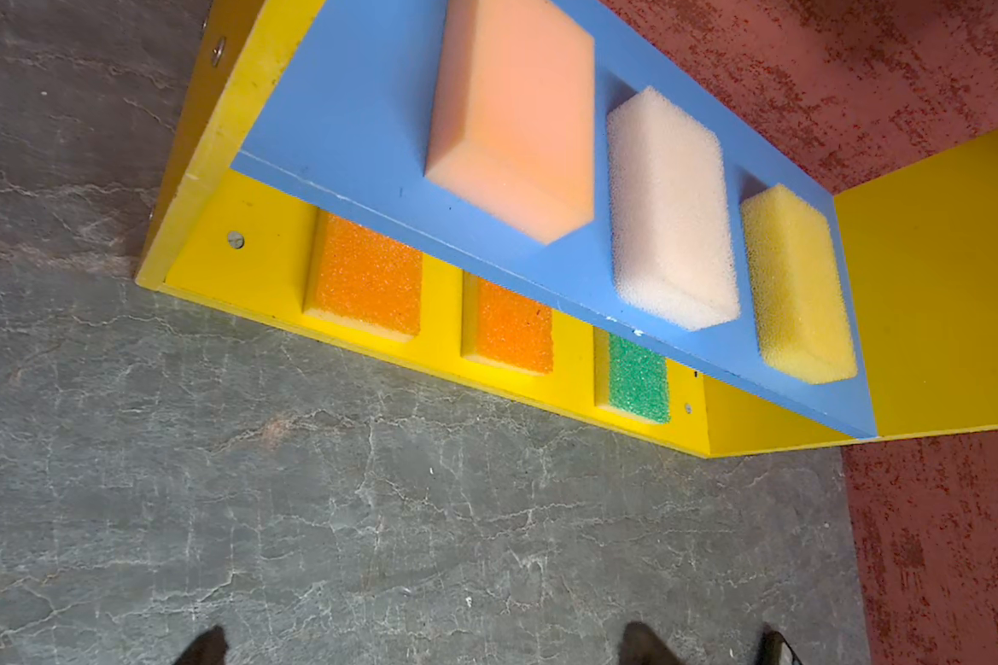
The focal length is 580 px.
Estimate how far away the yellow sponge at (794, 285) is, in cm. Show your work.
Physical span ≈ 12.2 cm
Opposite edges: (774, 187), (814, 383)
Span in the image = √((814 − 774)² + (383 − 187)²) = 200 px
Depth = focal length × physical span ÷ span in the image = 580 × 12.2 ÷ 200 = 35.4 cm
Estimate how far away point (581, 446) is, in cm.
46.3
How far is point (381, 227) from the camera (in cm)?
22.9
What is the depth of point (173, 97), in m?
0.341
